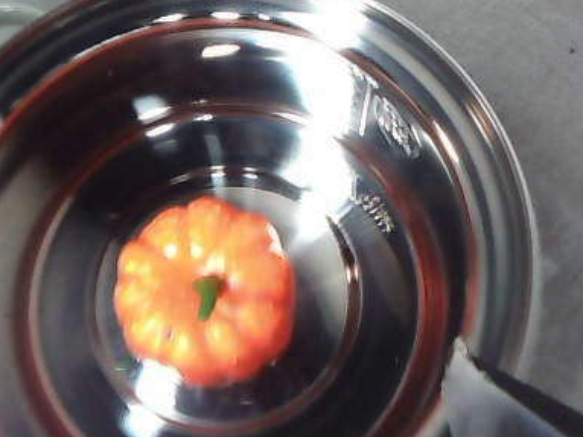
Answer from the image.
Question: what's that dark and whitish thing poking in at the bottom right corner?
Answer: It looks like part of the gripper holding the camera.

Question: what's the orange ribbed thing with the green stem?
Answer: It's a small pumpkin, probably a toy or decorative one.

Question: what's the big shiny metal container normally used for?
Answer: holding or mixing food

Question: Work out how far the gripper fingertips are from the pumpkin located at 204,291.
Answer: 13.4 cm

